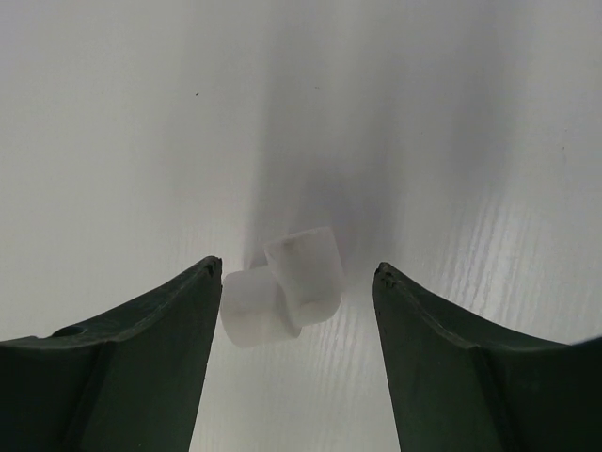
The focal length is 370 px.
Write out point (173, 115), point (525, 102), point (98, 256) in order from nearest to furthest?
point (525, 102)
point (173, 115)
point (98, 256)

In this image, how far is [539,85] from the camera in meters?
0.159

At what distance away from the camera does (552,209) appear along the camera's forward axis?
16.5 cm

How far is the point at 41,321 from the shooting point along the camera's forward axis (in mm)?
235

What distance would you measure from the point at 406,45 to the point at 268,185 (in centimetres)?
9.3

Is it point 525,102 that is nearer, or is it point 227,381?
point 525,102

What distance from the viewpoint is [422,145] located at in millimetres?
172

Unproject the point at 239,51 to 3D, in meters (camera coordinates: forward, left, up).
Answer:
(0.184, 0.032, 0.087)

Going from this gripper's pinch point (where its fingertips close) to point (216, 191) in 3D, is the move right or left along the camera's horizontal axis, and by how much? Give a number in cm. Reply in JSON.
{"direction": "left", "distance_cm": 4.3}

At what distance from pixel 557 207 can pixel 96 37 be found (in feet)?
0.813

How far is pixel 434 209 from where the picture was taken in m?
0.175

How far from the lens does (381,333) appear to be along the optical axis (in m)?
0.134

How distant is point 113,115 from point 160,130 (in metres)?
0.030

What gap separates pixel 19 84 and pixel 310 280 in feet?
0.674

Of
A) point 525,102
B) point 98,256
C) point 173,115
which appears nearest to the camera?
point 525,102

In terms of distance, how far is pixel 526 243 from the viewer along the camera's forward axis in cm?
16.9

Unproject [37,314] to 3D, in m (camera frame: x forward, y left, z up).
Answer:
(0.235, 0.171, -0.058)

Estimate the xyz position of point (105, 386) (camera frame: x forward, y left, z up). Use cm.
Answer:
(6.3, 3.4, -2.8)

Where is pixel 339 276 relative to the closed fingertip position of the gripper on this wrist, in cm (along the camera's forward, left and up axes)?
(1.7, -1.9, -0.5)

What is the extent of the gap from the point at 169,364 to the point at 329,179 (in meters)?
0.117

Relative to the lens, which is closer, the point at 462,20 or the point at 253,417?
the point at 462,20

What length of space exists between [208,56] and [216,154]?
5.0 cm

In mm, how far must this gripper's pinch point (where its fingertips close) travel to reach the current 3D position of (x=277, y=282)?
19

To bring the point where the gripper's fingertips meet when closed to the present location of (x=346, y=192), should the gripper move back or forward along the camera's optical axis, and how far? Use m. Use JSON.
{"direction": "forward", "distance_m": 0.033}

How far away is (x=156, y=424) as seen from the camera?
0.086 meters

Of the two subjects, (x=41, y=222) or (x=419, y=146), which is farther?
(x=41, y=222)

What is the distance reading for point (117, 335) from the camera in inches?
2.89
